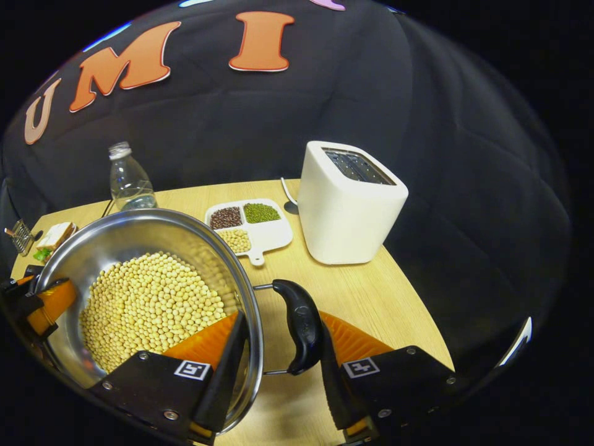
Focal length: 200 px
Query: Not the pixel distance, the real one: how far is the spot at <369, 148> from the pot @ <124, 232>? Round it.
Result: ~30 inches
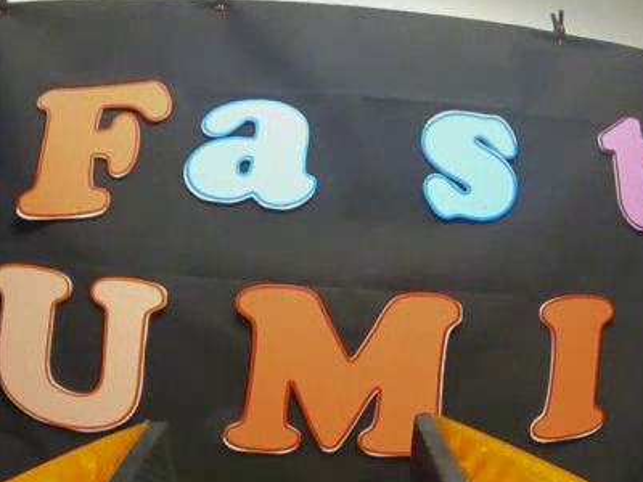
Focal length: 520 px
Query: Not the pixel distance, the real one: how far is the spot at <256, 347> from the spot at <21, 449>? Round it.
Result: ~18 inches
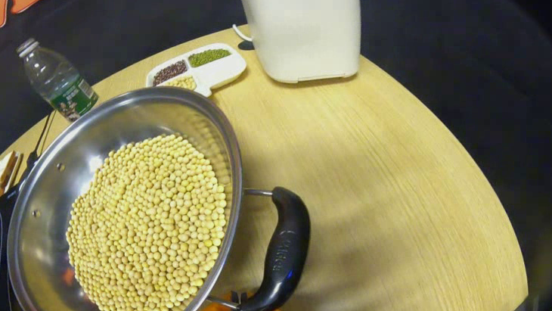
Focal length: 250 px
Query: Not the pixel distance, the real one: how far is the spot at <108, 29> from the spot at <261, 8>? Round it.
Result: ~19 inches
